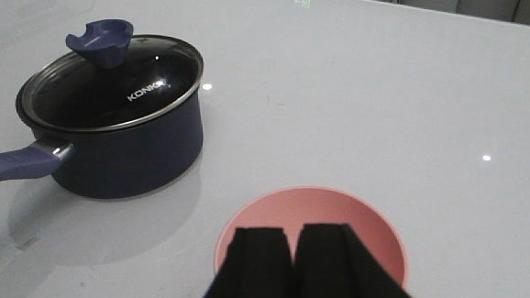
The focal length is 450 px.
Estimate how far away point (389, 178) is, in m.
0.466
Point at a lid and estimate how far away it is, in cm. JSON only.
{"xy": [78, 96], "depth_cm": 42.3}
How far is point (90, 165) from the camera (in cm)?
40.6
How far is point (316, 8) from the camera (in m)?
0.838
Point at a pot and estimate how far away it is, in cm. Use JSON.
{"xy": [111, 111], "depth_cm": 40.2}
